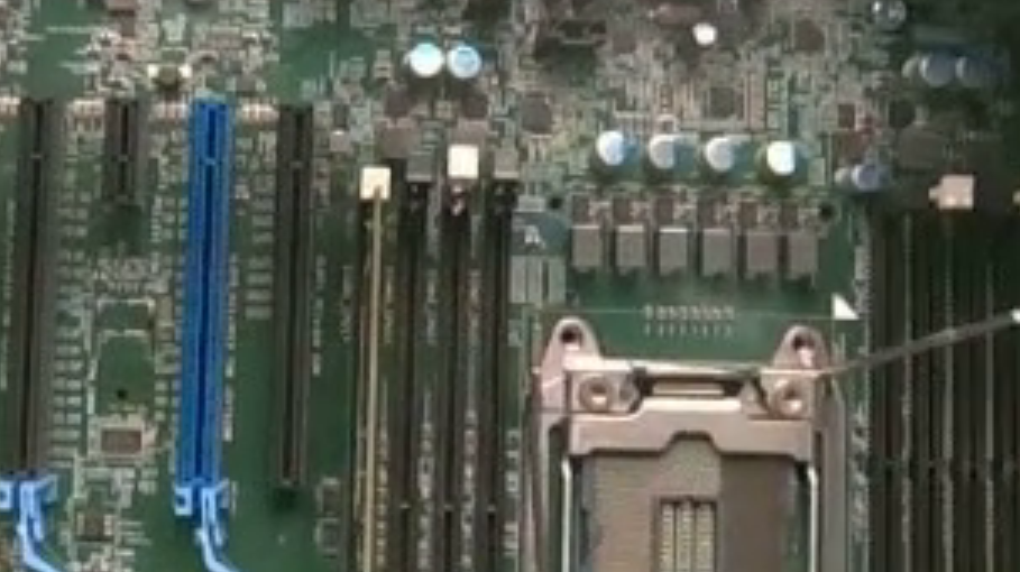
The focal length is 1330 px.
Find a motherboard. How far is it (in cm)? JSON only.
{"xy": [398, 267], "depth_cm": 31.8}
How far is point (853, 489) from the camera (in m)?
0.319
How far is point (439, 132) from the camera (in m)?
0.324
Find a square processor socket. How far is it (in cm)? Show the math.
Location: (691, 486)
Edge pixels: (547, 530), (847, 536)
Apparent size = √((847 - 547)² + (536 - 530)²) = 300 px
True size ≈ 7.2 cm
Depth = focal length × true size / apparent size = 1330 × 7.2 / 300 = 31.9 cm
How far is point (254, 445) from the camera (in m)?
0.317
